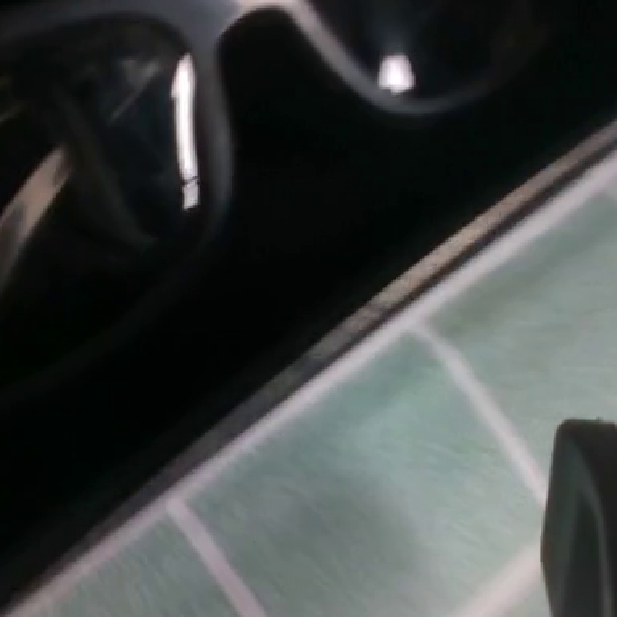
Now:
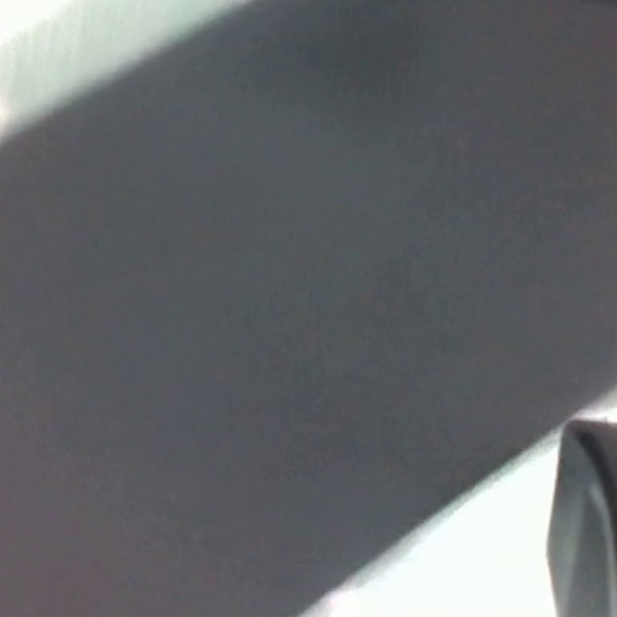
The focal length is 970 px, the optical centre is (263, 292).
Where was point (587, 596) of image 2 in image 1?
on the gripper
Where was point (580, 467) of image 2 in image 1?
on the gripper
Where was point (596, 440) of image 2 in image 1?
on the gripper
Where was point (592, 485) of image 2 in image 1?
on the gripper
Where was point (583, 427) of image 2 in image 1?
on the gripper
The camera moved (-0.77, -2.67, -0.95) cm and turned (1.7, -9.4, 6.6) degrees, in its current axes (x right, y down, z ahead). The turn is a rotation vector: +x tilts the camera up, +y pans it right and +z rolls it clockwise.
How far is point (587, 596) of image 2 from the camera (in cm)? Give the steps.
Match in image 1: it moves with the camera, so can't triangulate
Estimated depth ≈ 7.3 cm
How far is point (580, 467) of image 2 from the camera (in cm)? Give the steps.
Match in image 1: it moves with the camera, so can't triangulate
Estimated depth ≈ 10.0 cm
